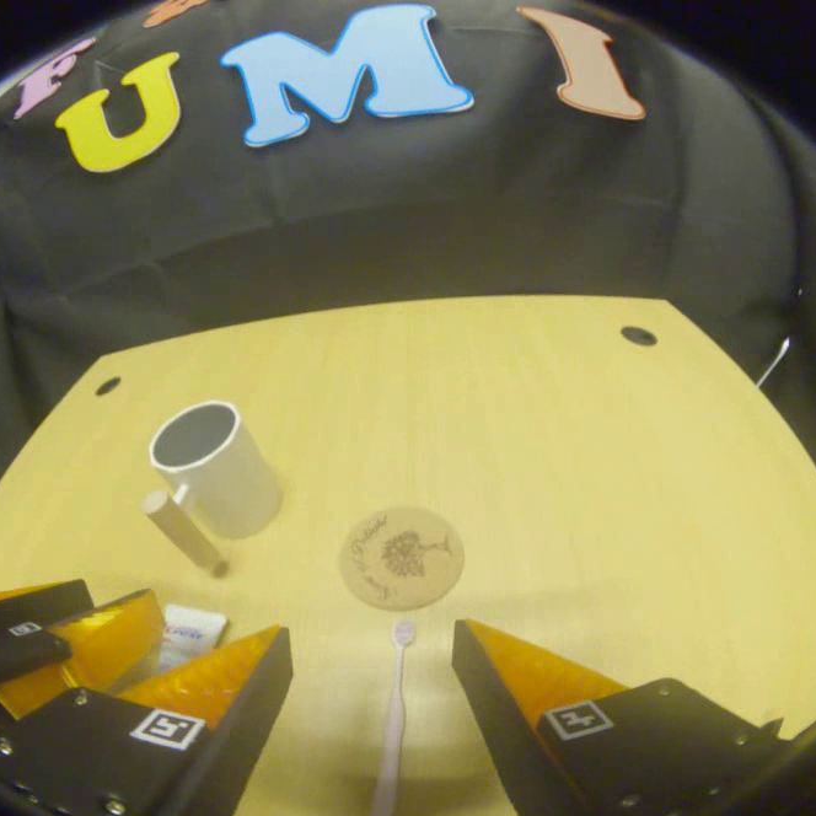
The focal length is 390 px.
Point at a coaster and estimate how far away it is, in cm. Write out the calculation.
Position in the image: (402, 554)
Endpoints: (340, 569), (463, 548)
Apparent span = sqrt((463 - 340)^2 + (569 - 548)^2) = 125 px
Real span: about 8.8 cm
Depth = focal length * real span / apparent span = 390 * 8.8 / 125 = 27.5 cm
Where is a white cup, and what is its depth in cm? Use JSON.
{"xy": [211, 465], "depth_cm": 24.2}
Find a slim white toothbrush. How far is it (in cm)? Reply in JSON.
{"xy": [402, 634], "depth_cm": 22.4}
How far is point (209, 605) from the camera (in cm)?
25.7
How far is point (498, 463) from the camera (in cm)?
32.1
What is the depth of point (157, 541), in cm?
30.4
